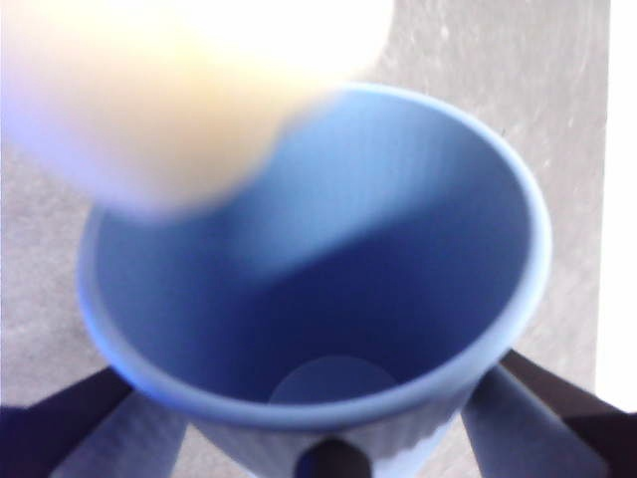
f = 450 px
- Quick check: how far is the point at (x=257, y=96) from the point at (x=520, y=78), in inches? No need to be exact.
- Close to 16 in.
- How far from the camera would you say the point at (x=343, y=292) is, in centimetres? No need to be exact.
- 14 cm or so.
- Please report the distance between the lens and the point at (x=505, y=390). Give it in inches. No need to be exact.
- 3 in or so.
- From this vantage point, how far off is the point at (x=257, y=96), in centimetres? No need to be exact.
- Close to 9 cm.
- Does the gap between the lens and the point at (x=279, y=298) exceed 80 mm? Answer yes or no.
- Yes
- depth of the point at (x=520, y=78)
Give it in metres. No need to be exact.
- That's 0.42 m.
